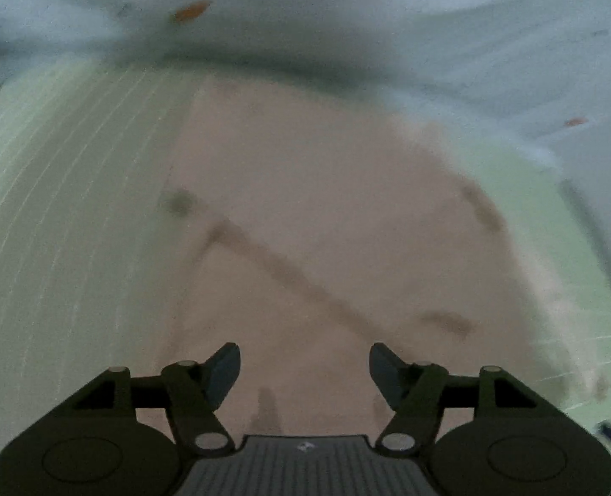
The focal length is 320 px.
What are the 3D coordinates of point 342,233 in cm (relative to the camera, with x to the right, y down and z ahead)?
(3.9, -1.5, 32.7)

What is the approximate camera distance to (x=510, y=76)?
0.393 m

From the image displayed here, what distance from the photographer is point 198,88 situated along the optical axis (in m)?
0.440

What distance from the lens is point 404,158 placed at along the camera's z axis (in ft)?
1.485

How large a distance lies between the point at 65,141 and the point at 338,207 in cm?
36.2

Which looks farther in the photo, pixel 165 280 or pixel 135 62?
pixel 135 62

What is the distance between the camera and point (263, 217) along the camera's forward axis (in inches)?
12.36

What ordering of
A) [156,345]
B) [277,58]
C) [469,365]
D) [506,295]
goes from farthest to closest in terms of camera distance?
[277,58]
[506,295]
[469,365]
[156,345]

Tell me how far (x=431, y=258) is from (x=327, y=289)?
0.465 ft

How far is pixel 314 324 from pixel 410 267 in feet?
0.434

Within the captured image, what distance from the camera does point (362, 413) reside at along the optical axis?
0.714 feet

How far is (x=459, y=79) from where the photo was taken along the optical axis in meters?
0.424

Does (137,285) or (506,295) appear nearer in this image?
(137,285)

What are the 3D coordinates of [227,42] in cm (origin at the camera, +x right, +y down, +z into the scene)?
(-12.2, -32.7, 41.5)

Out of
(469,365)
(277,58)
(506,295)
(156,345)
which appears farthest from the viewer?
(277,58)

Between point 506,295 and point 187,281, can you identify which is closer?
point 187,281

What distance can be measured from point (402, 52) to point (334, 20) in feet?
0.371

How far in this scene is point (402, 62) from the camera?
42.1 cm

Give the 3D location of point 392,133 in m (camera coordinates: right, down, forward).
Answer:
(0.143, -0.190, 0.489)

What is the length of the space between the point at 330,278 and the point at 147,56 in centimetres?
48.3

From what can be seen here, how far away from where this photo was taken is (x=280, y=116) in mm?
436

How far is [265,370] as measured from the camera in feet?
0.736

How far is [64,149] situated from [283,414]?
0.389 meters
